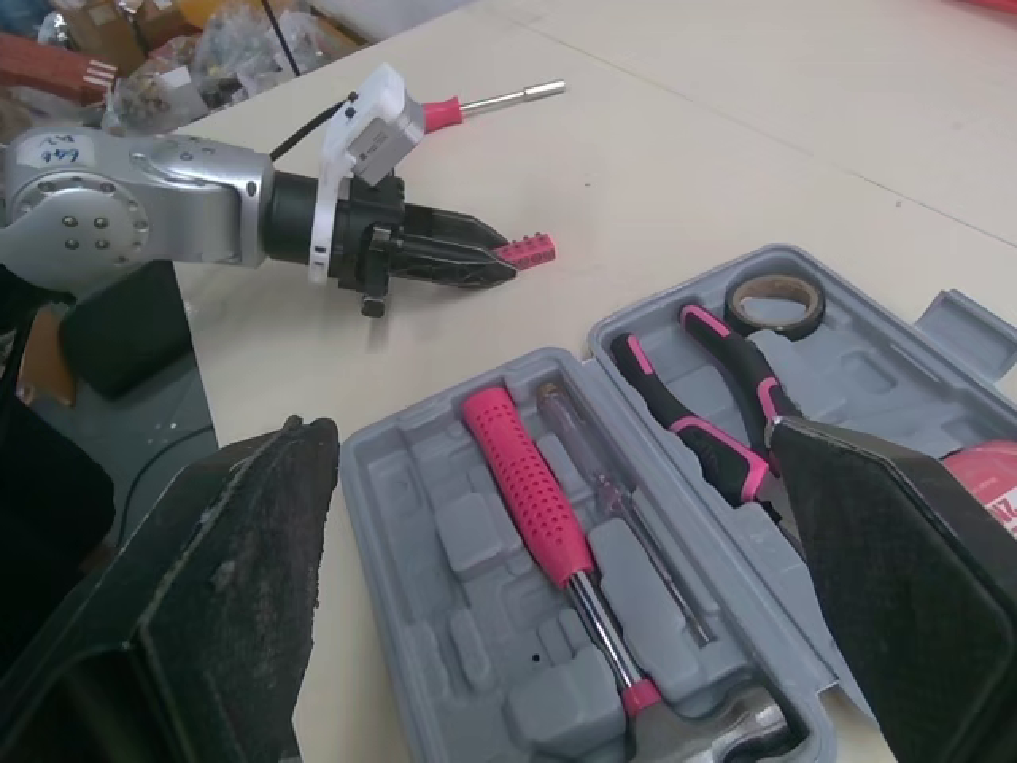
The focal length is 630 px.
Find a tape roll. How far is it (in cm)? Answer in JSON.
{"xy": [765, 286], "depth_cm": 31.3}
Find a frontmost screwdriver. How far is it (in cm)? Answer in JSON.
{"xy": [556, 406], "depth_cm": 28.8}
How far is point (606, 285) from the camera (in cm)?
35.2
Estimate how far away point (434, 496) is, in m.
0.273
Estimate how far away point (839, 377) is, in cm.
27.0
